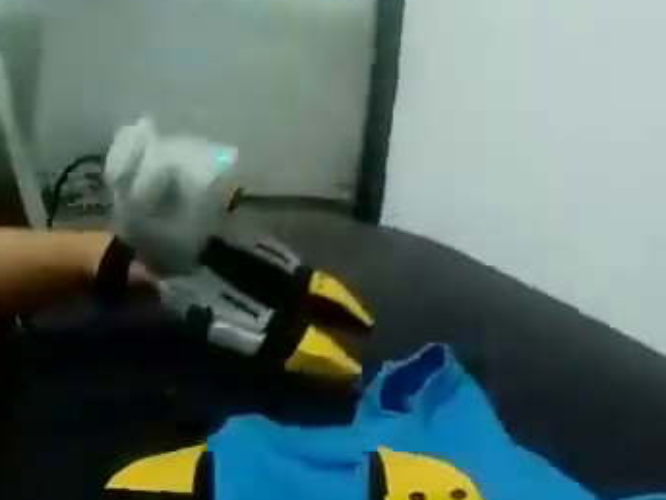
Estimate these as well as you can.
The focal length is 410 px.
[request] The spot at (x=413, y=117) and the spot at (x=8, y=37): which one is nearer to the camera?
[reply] The spot at (x=8, y=37) is closest.
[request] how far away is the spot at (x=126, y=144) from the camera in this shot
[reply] Close to 20.3 cm.
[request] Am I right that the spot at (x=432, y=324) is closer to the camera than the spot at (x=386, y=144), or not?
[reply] Yes
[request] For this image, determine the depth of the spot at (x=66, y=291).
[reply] Estimated at 25.9 cm.
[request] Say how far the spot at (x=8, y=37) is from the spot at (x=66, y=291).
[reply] About 63.5 cm, straight-line.
